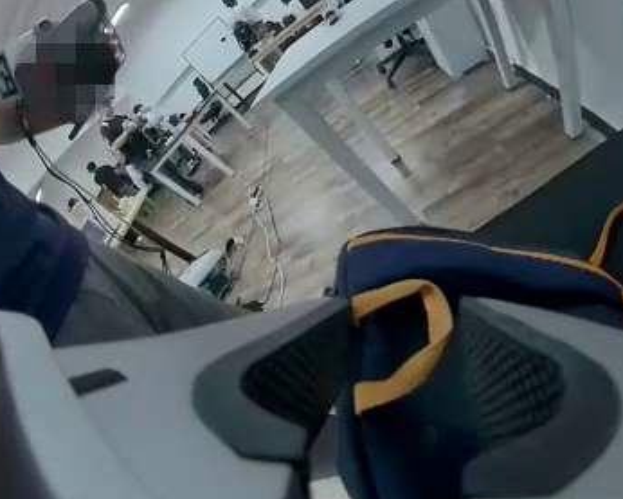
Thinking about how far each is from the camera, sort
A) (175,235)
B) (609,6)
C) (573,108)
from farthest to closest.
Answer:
(175,235) > (573,108) > (609,6)

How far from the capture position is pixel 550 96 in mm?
728

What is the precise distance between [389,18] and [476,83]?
1.073 meters

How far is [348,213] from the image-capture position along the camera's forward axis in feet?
4.748

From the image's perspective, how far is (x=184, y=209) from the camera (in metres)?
3.977

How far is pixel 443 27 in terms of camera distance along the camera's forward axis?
100.7cm

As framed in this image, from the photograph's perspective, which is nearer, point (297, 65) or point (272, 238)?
point (297, 65)

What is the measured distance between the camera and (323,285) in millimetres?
1336

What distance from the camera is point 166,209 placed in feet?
16.102

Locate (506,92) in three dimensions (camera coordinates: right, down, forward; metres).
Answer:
(0.915, -0.723, 0.915)

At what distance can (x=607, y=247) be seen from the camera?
23.9cm

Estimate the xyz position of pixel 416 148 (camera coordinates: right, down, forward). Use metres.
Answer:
(0.519, -0.499, 1.233)

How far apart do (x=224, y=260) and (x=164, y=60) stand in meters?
5.190

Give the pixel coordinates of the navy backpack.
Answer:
[451,258]

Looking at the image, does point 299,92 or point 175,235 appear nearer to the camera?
point 299,92

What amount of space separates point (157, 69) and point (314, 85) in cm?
624.0

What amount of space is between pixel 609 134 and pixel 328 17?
3.429 ft

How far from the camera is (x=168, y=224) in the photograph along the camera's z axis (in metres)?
4.220
